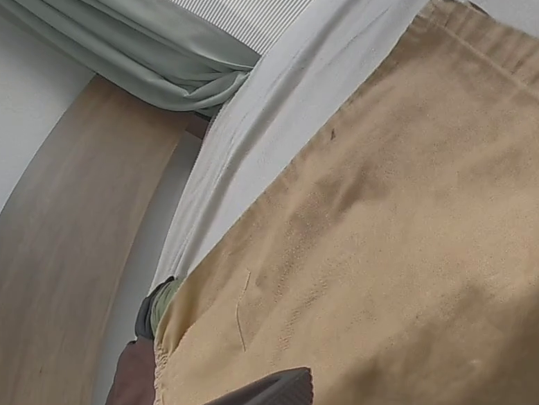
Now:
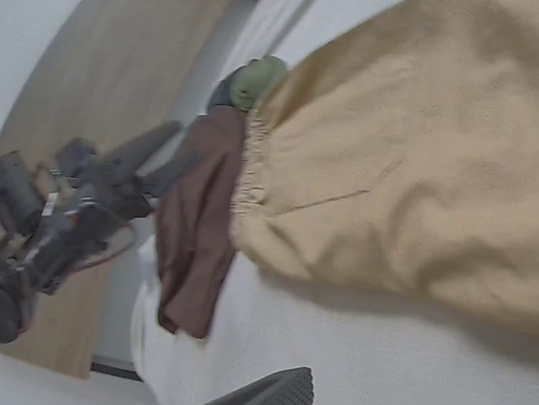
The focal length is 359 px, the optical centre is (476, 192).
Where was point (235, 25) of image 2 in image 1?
[170, 203]
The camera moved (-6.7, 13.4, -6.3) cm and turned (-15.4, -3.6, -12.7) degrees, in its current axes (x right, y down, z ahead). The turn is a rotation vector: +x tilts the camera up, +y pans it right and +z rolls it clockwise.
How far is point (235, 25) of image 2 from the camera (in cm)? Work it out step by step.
Match in image 1: (170, 203)
Lens distortion: too large to triangulate
Estimated depth ≈ 100.5 cm
